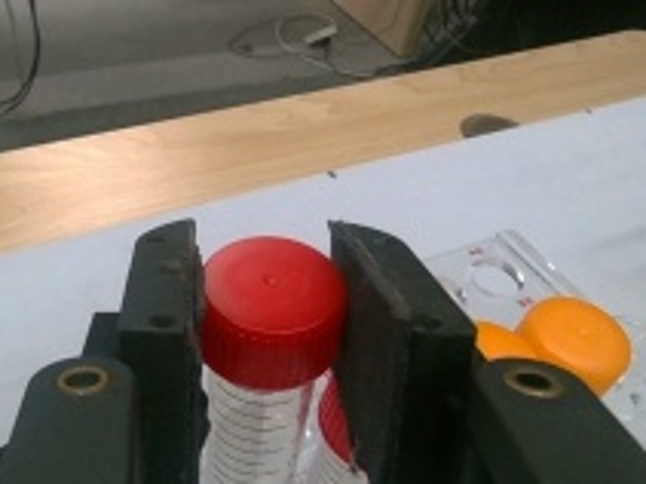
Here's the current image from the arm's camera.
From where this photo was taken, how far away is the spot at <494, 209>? 14.8 in
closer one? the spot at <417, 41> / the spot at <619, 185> the spot at <619, 185>
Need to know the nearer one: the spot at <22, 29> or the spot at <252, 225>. the spot at <252, 225>
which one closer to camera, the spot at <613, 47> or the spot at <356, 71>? the spot at <613, 47>
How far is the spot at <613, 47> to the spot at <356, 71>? 52.4 in
